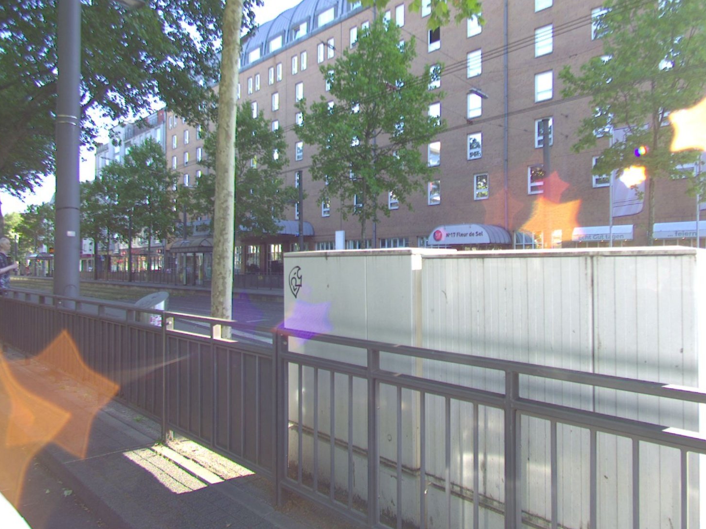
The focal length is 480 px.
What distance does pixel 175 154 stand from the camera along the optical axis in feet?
212

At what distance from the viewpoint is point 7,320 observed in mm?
7501

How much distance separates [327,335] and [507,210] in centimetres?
2227

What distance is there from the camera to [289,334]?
1157cm

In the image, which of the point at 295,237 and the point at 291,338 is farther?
the point at 295,237

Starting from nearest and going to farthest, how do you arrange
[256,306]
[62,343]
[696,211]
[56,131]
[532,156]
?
1. [62,343]
2. [56,131]
3. [256,306]
4. [696,211]
5. [532,156]

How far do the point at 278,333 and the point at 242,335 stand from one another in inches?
70.4

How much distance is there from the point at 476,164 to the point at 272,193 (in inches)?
538

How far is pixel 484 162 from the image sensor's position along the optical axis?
31.7m

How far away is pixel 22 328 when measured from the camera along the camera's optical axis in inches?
269

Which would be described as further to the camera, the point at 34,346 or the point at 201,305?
the point at 201,305

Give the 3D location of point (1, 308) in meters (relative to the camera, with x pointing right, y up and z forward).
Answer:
(-5.46, -0.67, 7.70)

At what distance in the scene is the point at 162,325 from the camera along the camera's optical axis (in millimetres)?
5784

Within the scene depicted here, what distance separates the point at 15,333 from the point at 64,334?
8.11 feet

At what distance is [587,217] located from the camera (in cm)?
2703

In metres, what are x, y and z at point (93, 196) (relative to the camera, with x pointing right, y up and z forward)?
(-24.39, 6.23, 46.06)

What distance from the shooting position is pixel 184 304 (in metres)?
22.2

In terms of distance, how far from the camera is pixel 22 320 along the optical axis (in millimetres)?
6838

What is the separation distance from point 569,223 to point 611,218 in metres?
2.29

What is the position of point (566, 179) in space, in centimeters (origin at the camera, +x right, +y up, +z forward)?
(1253, 487, 2787)

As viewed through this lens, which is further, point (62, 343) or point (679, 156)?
point (679, 156)

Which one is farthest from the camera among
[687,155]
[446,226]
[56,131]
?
[446,226]

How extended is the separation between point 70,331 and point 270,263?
44.5m
